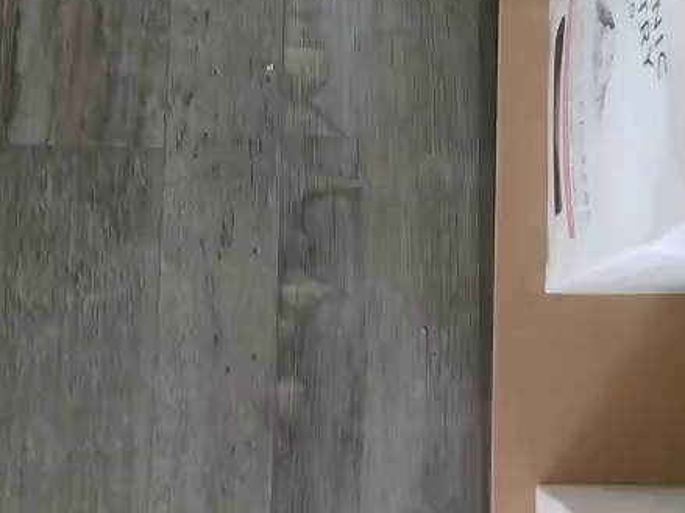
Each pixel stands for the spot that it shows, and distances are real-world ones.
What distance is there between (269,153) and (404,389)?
0.417 ft

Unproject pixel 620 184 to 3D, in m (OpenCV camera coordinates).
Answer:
(0.072, -0.019, 0.240)

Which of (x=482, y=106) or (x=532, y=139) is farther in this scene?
(x=482, y=106)

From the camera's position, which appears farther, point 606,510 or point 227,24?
point 227,24

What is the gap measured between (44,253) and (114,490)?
0.112 meters

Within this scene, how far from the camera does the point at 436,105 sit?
445 millimetres

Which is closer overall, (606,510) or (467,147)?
(606,510)

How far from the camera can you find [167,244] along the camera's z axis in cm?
44.1

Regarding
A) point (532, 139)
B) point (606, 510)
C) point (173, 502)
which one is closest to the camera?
point (606, 510)

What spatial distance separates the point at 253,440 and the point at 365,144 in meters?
0.146

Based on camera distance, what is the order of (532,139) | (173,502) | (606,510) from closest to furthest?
(606,510), (532,139), (173,502)

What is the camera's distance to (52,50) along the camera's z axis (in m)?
0.453

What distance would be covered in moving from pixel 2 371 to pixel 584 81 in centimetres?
29.3

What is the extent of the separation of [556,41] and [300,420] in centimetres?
20.2

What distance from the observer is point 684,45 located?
0.625ft

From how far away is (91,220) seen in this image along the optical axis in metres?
0.443

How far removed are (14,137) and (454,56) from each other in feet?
0.687

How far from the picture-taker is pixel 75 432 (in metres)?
0.432

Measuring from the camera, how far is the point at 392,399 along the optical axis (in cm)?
43.0

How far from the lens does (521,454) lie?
35.7 cm

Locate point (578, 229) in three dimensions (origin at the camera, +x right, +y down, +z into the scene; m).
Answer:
(0.075, -0.008, 0.297)

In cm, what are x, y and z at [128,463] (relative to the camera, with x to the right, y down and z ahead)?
(-9.5, 9.2, 43.0)

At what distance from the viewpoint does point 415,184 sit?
0.441m
